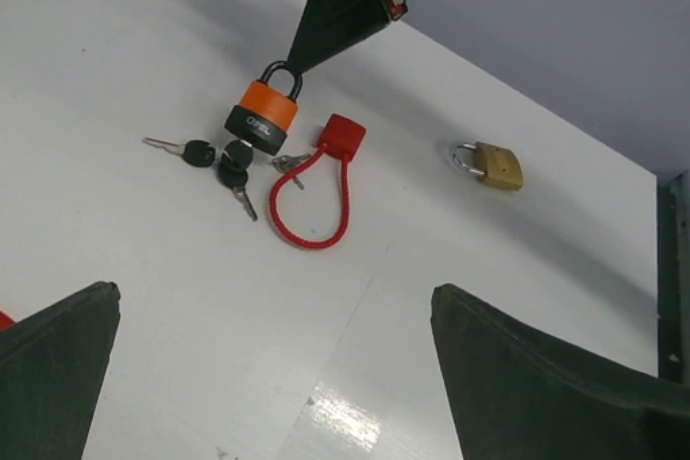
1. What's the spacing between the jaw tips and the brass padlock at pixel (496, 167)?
39.7 cm, roughly.
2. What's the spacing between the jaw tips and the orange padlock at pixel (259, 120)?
25.6 cm, roughly.
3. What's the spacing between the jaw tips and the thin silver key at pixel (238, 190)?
24.6 cm, roughly.
